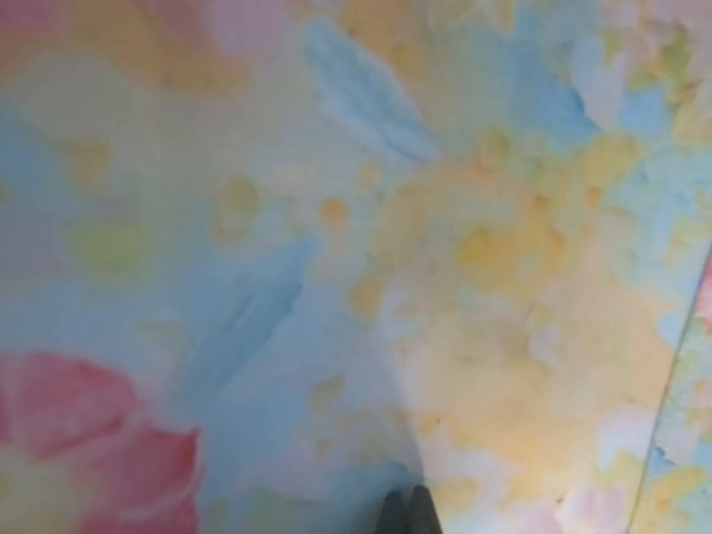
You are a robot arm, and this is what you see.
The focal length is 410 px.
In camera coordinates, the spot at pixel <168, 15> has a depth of 0.061 m.
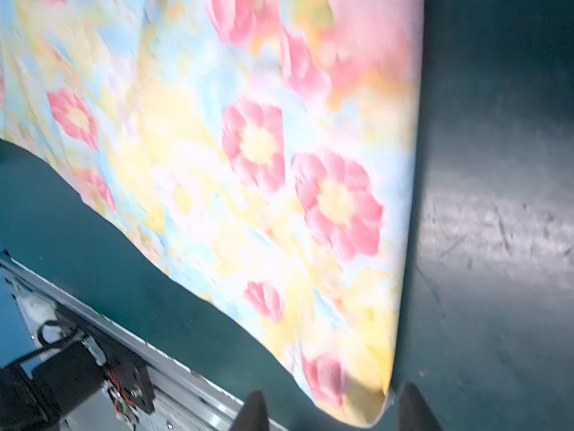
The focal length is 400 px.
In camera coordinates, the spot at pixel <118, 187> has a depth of 0.315 m.
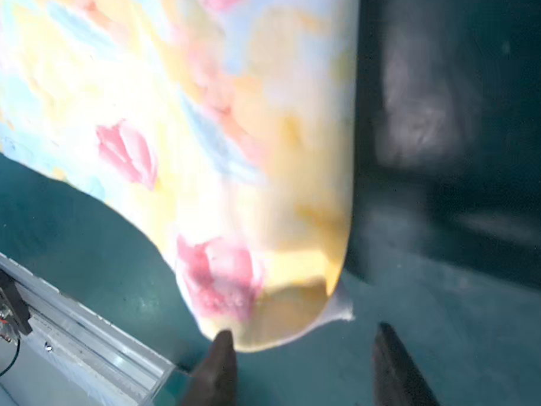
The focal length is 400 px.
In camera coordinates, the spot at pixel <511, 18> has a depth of 0.065 m.
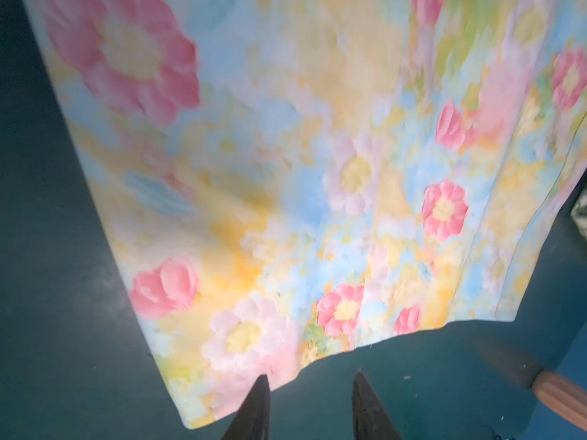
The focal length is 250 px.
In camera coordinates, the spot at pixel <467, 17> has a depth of 0.152 m.
